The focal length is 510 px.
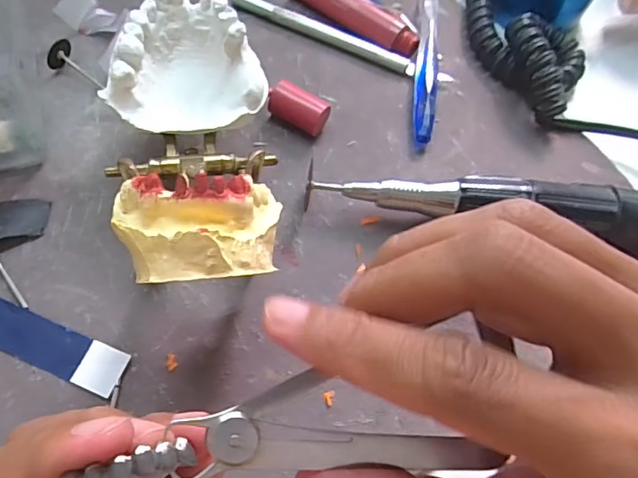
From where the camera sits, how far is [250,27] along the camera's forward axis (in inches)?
12.86

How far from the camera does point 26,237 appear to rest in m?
0.227

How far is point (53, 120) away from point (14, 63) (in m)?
0.042

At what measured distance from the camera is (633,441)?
0.101 meters

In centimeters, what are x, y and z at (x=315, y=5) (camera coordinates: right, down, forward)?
(-0.6, -13.8, 33.3)

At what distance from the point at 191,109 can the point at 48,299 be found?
0.364 feet

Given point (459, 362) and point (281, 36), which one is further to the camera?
point (281, 36)

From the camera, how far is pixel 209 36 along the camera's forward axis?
0.245 meters

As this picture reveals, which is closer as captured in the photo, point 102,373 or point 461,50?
point 102,373

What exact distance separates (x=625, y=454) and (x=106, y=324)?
18.9cm

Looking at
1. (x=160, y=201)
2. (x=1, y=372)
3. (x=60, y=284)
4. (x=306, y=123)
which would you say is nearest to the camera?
(x=160, y=201)

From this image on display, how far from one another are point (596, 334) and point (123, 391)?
0.558ft

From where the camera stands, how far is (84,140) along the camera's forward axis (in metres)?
0.263

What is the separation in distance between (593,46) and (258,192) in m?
0.270

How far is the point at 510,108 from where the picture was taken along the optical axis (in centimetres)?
32.3

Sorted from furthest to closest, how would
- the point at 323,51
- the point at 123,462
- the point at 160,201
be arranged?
the point at 323,51 > the point at 160,201 > the point at 123,462

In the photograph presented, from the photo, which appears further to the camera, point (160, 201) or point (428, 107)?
point (428, 107)

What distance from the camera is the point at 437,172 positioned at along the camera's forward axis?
28.8 cm

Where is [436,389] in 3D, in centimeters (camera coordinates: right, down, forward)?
(2.3, 3.1, 10.6)

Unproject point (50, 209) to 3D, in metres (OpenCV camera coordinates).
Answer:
(-0.134, -0.015, 0.238)

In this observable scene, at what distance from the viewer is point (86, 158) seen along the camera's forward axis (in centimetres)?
25.8

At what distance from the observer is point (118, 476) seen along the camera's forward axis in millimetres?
104

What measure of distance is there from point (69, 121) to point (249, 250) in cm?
16.1
